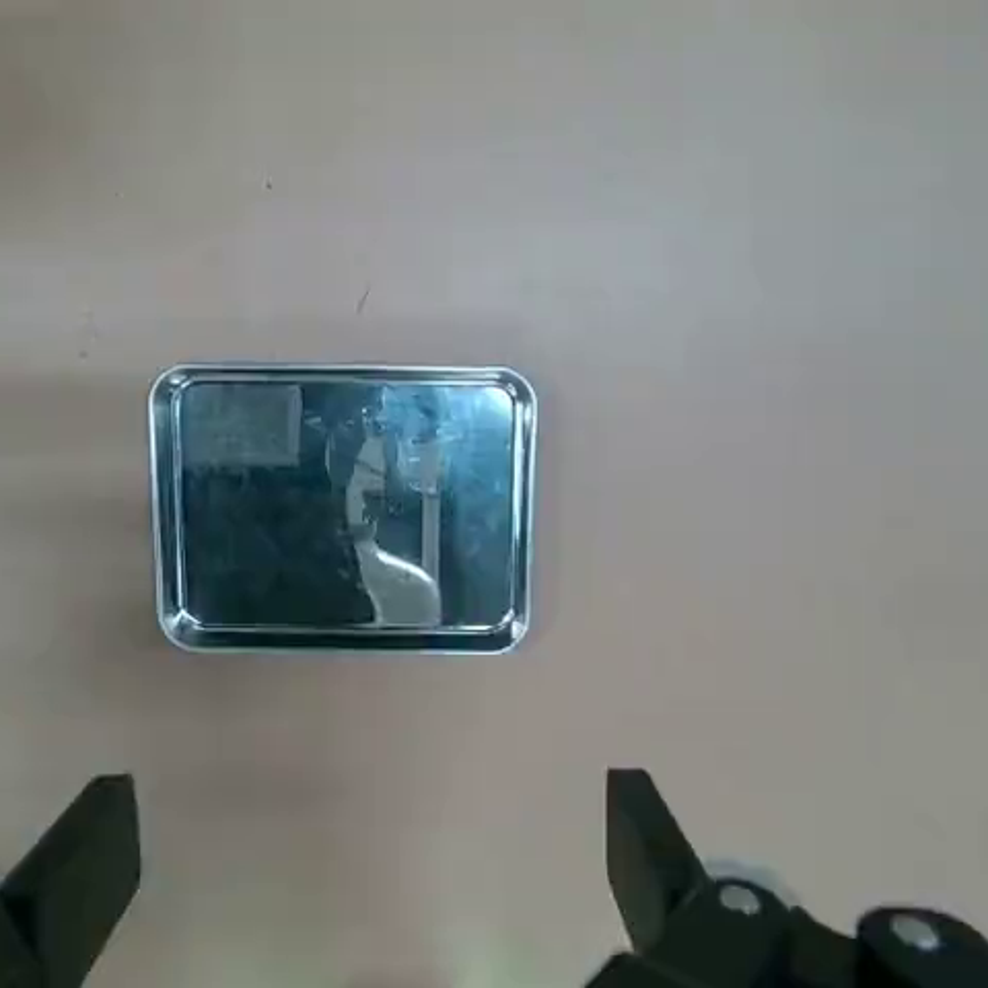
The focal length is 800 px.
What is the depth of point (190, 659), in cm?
59.3
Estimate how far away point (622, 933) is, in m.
0.625
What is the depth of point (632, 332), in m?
0.555
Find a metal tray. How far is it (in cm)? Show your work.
Location: (344, 505)
Edges: (154, 506), (531, 509)
Apparent size = sqrt((531 - 154)**2 + (509 - 506)**2) = 377 px
Physical size ~ 26.9 cm
Distance from the camera = focal length * physical size / apparent size = 800 * 26.9 / 377 = 57.1 cm
